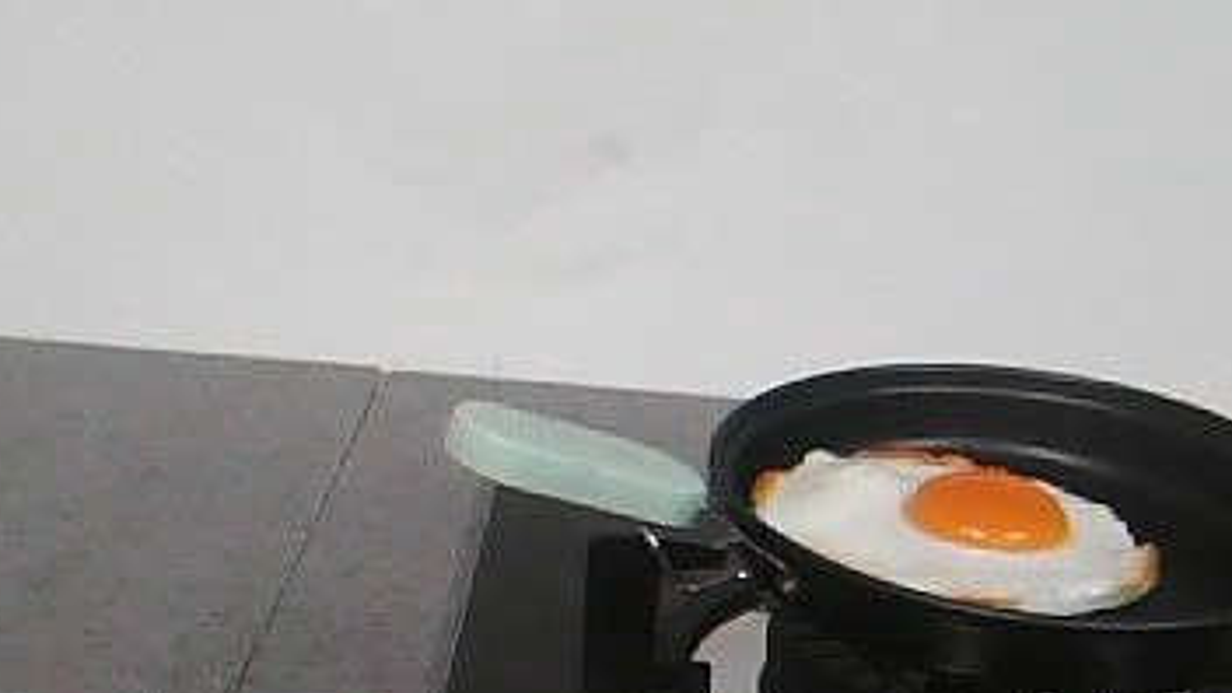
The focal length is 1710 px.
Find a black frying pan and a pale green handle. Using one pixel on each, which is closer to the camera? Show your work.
Black frying pan: pixel (1212, 533), depth ≈ 48.7 cm
Pale green handle: pixel (579, 456), depth ≈ 38.9 cm
Depths: 38.9 < 48.7
Answer: pale green handle
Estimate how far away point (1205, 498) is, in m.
0.498
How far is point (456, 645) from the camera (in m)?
0.532
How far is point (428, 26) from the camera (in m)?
0.676
